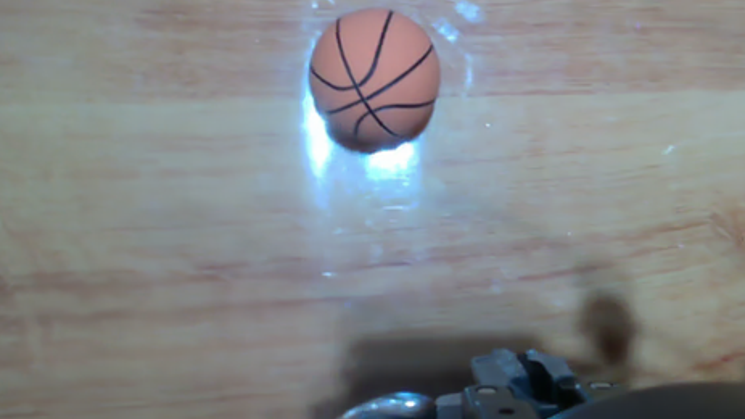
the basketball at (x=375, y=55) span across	5.8 cm
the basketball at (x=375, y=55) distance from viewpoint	30.8 cm
